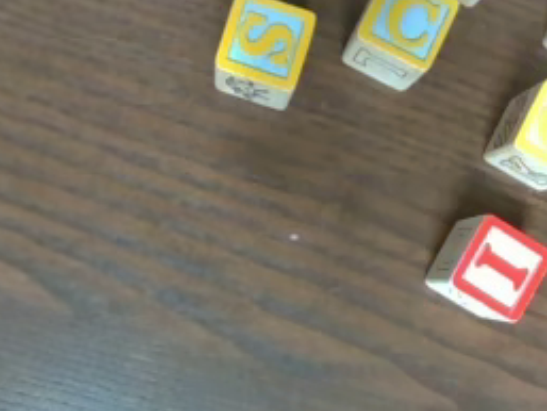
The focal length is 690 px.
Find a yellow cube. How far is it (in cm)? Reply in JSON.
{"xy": [269, 28], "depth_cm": 24.5}
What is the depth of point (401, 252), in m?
0.280
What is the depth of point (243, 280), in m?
0.276
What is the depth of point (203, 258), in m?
0.275
